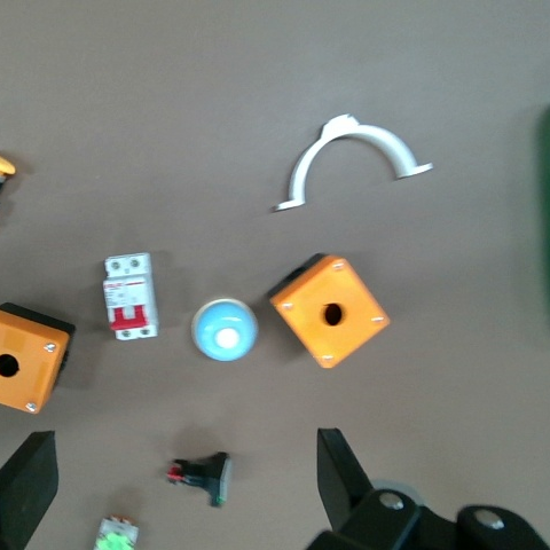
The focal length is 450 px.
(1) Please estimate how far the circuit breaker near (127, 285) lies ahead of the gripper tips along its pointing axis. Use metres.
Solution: 0.224 m
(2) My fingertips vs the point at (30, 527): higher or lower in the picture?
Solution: Higher
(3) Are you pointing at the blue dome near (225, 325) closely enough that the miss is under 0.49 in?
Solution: No
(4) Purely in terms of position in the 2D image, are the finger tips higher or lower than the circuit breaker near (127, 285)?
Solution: Lower
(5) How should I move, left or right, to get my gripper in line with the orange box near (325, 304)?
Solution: Right
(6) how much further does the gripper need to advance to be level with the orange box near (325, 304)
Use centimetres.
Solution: 23.4 cm
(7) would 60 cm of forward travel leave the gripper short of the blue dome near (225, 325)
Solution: No
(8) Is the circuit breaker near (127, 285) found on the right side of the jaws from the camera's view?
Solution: No
